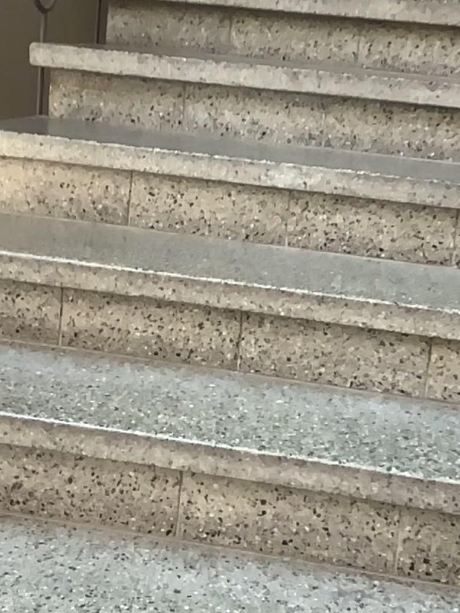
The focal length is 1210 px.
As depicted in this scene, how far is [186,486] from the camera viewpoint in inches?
67.4

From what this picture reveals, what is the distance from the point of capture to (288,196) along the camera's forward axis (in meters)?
2.23

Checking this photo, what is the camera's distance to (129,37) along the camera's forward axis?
2786mm

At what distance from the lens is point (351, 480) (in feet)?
5.37

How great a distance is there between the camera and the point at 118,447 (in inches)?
67.2

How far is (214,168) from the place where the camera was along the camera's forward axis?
2266mm

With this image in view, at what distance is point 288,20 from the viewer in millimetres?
2769

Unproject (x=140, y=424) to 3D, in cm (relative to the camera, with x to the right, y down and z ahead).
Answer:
(-13, 17, 174)

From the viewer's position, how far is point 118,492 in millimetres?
1734

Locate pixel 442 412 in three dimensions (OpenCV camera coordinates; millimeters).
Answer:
(323, 161, 1846)

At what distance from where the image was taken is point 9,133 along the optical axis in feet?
7.62
